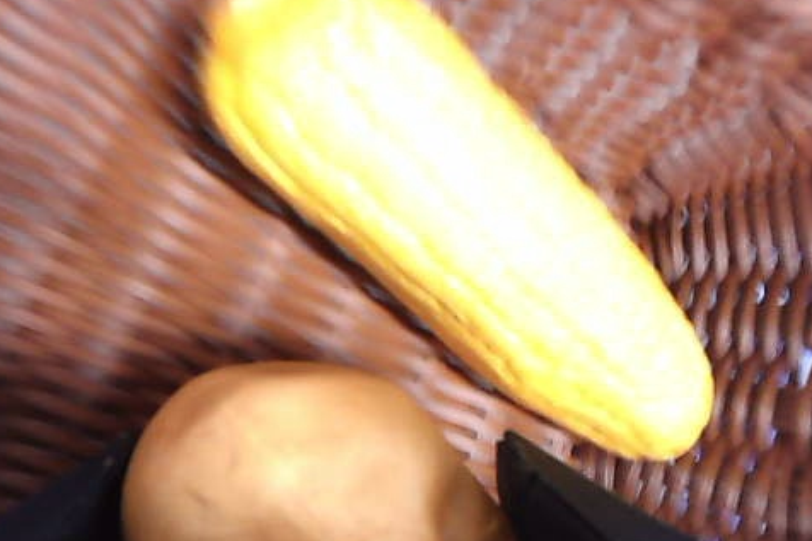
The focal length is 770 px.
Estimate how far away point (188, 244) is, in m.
0.174
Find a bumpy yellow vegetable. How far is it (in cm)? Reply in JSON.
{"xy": [343, 89], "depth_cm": 14.3}
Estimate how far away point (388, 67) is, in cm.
14.5
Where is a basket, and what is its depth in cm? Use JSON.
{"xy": [17, 238], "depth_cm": 16.0}
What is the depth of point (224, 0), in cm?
16.5
